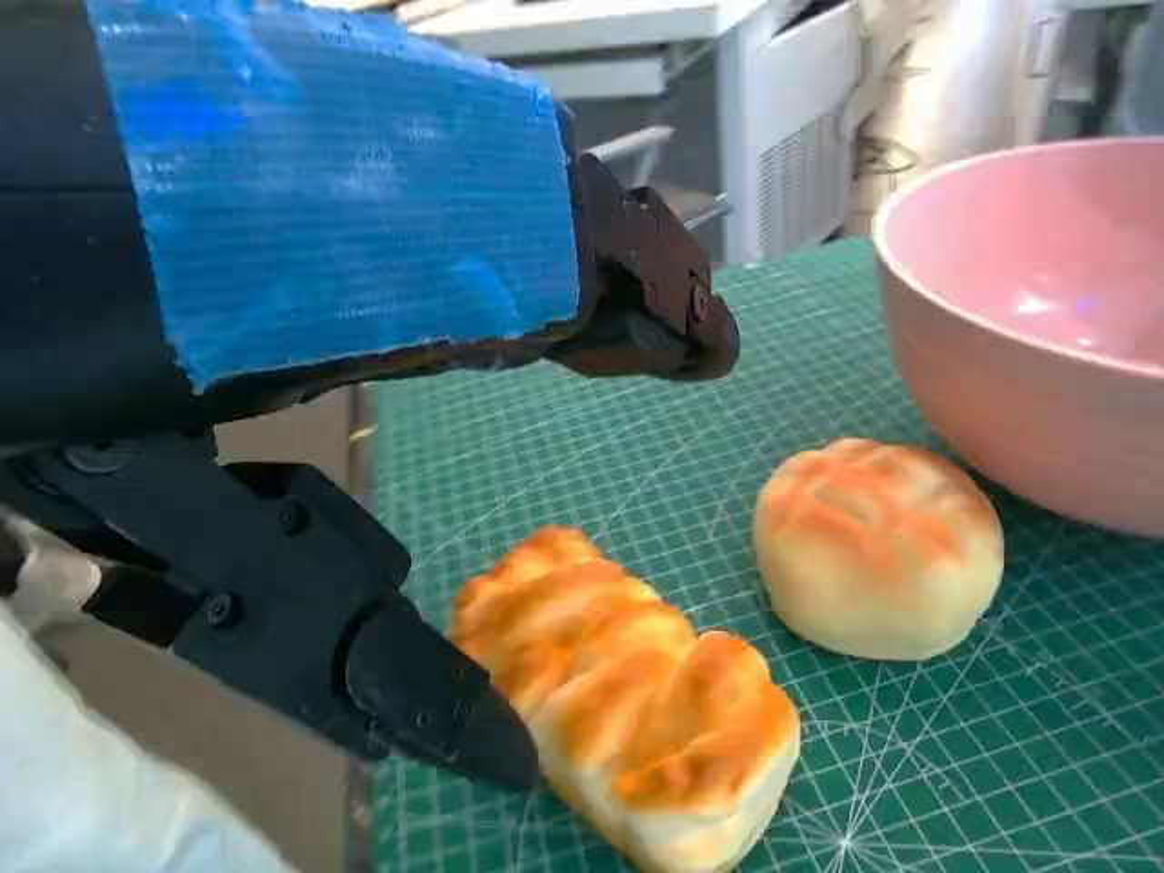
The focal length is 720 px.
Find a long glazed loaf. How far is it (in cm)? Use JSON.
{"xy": [628, 692], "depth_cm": 17.2}
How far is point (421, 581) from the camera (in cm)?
28.4
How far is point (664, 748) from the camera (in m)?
0.16
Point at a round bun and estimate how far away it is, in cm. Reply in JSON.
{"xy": [877, 548], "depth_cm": 21.1}
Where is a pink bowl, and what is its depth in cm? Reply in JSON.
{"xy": [1037, 310], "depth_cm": 31.8}
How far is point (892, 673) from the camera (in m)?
0.22
